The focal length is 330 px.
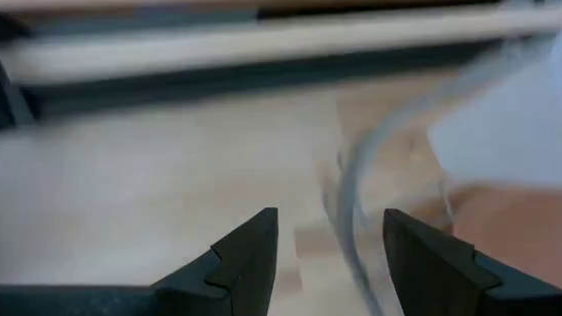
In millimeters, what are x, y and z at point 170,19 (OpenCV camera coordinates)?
(-70, -88, 215)

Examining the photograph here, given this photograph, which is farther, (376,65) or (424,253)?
(376,65)

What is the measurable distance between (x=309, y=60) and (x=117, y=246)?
174mm

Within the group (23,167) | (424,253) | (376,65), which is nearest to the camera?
(424,253)

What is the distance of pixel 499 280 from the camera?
0.187 ft

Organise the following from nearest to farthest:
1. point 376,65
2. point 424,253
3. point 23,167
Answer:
point 424,253 → point 23,167 → point 376,65

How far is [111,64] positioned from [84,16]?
0.03 m

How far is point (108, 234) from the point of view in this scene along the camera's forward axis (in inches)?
8.06

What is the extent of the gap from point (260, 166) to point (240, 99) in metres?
0.05

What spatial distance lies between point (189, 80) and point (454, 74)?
0.20 metres

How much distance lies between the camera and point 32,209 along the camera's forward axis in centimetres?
19.6

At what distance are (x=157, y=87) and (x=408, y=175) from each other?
0.18 metres

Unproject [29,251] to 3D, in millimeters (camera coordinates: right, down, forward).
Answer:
(-146, 55, 196)

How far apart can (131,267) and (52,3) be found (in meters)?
0.17

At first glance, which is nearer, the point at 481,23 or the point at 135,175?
the point at 135,175

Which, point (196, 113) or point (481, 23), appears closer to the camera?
point (196, 113)

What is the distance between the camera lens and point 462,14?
10.14 inches

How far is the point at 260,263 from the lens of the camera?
79 mm

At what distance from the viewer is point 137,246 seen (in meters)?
0.21

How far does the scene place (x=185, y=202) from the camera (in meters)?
0.21

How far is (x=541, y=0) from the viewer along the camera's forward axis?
0.28 m

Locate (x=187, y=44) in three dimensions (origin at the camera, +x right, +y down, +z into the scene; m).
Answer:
(-0.059, -0.072, 0.213)

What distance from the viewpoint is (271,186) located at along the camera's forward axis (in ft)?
0.74
